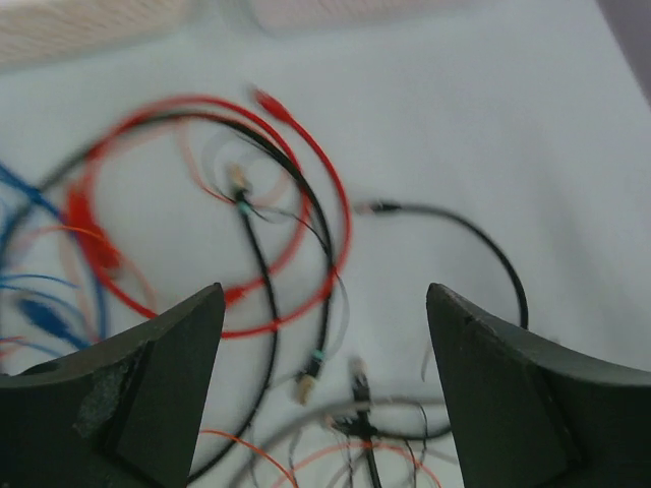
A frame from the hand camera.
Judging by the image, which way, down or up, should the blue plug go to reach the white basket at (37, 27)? up
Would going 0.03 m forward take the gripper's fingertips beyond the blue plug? no
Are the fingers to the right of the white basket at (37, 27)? yes
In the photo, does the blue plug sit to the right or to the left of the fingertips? left
